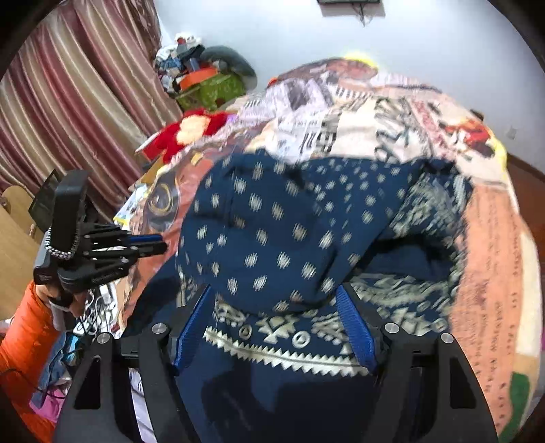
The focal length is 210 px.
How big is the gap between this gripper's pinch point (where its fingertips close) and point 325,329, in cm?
5.2

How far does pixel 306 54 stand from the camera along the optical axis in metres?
1.11

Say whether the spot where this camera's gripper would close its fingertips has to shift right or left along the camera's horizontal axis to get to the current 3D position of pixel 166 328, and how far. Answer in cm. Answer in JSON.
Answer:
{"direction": "left", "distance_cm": 4.6}

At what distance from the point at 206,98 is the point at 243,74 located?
1.366 ft

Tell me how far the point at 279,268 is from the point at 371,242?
9.4 centimetres

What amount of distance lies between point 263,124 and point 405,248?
0.49 m

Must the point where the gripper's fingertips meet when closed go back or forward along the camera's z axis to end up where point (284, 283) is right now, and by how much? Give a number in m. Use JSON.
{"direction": "forward", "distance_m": 0.027}

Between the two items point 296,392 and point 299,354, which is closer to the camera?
point 296,392

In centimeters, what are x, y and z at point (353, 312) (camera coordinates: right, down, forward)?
(3.7, 3.8, 8.7)

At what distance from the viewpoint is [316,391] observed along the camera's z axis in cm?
10.2

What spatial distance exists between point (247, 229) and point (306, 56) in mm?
1608

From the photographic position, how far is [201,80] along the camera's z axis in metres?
1.21

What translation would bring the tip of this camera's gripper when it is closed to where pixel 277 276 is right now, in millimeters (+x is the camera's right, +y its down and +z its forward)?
(1, 0, 31)

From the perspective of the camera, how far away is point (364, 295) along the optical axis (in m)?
0.16

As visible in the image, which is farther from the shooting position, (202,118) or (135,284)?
(202,118)

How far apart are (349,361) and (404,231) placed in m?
0.13

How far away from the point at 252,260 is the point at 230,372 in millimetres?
93

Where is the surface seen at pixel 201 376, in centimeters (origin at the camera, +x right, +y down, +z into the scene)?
(-5.9, 11.7, 13.1)

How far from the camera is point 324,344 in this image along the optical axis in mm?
127

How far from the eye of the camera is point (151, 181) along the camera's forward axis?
0.73 meters

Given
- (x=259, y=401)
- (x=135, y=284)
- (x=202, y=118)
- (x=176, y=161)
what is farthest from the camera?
(x=202, y=118)

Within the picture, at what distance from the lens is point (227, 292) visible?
16.8 cm

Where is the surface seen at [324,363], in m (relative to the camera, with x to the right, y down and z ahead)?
(0.033, 0.088, 0.116)

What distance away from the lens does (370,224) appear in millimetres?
197

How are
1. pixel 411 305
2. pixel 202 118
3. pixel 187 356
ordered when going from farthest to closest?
pixel 202 118 > pixel 411 305 > pixel 187 356

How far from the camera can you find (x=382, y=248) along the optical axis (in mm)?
205
